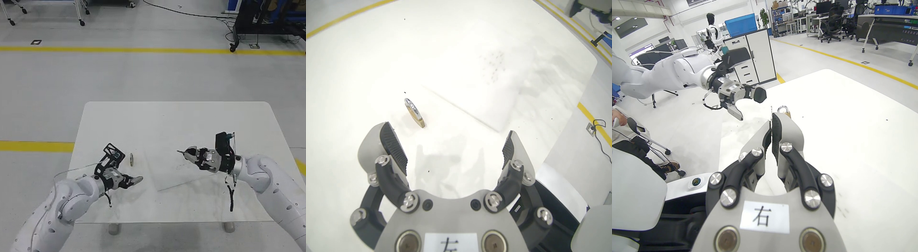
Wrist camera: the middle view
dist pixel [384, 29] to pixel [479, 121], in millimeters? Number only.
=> 332
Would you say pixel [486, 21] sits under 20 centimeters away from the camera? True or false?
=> false
